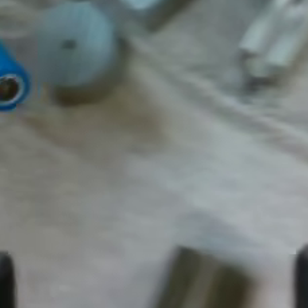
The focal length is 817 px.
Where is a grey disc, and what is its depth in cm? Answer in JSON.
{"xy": [75, 50], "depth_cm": 43.0}
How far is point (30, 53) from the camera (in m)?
0.465
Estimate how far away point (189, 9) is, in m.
0.452
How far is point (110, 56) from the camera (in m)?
0.425
